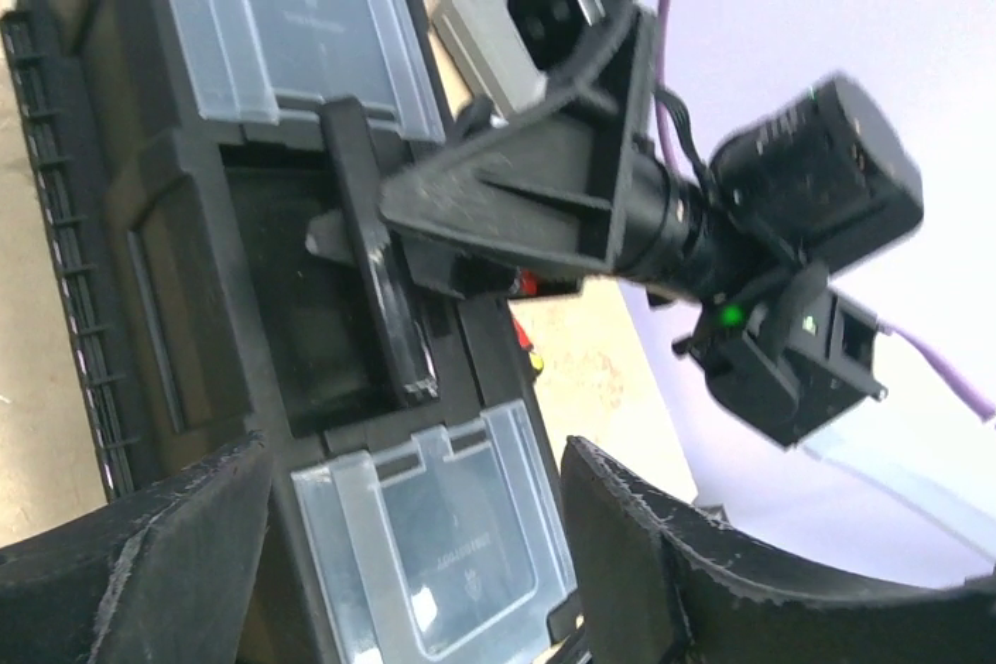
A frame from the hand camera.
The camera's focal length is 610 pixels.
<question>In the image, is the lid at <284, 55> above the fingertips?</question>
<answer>yes</answer>
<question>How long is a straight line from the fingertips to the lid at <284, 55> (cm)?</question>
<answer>21.9</answer>
